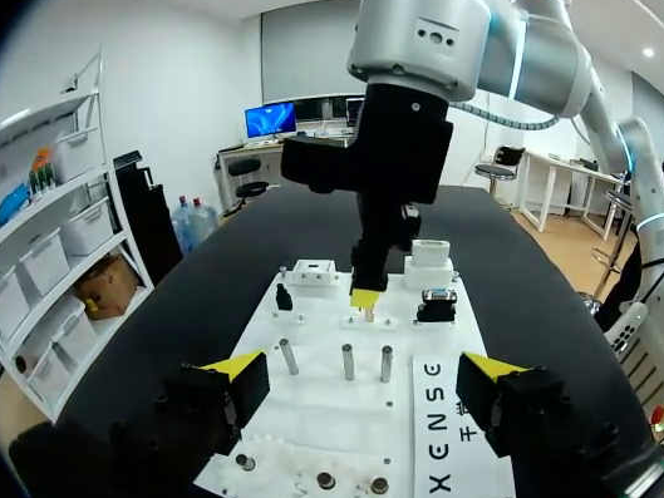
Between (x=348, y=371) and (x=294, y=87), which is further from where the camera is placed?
(x=294, y=87)

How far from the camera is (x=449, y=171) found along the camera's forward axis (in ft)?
9.21

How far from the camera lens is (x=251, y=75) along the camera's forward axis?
2762 mm

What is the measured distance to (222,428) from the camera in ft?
0.23

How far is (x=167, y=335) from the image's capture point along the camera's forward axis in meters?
0.28

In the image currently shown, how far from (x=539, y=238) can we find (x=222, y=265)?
9.012 ft

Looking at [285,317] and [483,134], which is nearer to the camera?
[285,317]

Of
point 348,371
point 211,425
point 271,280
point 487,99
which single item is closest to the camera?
point 211,425

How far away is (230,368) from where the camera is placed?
0.321 ft

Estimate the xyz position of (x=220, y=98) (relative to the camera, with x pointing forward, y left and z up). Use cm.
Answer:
(237.3, 126.1, 163.8)

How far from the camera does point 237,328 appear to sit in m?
0.29

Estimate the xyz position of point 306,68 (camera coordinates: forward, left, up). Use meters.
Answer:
(2.778, 0.381, 2.283)

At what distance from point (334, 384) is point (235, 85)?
3.30 meters

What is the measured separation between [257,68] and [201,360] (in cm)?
372.0

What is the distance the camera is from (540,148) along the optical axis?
7.000 feet

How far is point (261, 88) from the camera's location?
2996mm

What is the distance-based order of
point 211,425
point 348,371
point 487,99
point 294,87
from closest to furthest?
1. point 211,425
2. point 348,371
3. point 487,99
4. point 294,87

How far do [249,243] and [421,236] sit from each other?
0.32 meters

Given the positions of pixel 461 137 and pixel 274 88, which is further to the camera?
pixel 274 88

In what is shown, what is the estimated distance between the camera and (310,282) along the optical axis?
336 mm

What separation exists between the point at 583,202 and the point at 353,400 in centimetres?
404.6

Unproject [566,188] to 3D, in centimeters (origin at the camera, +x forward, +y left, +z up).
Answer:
(230.5, -293.5, 82.0)

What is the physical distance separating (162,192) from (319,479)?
74.24 inches
